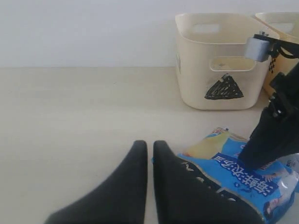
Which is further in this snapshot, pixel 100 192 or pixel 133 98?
pixel 133 98

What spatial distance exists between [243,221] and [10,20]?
0.687 m

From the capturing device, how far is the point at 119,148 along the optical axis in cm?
37.7

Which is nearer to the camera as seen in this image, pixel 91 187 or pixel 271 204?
pixel 271 204

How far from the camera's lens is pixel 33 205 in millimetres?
298

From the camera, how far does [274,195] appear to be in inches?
9.55

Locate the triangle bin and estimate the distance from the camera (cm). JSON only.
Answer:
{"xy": [215, 60], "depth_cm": 42.1}

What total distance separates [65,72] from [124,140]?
333mm

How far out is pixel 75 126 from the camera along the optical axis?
1.399 feet

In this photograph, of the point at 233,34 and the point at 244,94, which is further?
the point at 233,34

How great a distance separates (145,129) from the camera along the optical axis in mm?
417

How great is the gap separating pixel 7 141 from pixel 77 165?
138 millimetres

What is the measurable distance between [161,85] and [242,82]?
7.47 inches

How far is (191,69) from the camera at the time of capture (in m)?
0.423

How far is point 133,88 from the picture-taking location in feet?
1.795

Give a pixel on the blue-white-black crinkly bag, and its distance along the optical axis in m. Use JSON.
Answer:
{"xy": [239, 177], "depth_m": 0.260}

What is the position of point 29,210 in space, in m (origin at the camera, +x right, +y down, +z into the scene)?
(-0.142, 0.117, 0.292)

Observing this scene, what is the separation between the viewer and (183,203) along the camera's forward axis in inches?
2.48

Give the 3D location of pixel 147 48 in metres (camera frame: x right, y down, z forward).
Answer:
(-0.004, -0.167, 0.623)
